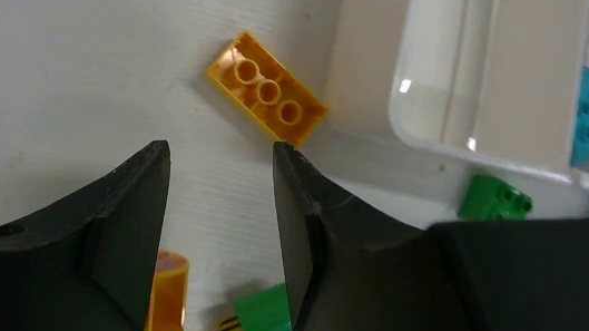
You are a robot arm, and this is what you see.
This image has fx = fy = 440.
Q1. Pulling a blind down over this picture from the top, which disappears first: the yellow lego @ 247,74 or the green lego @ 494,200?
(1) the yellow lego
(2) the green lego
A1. (1)

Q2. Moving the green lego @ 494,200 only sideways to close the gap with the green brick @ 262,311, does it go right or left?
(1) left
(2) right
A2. (1)

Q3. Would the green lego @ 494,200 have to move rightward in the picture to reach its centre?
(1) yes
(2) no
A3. (2)

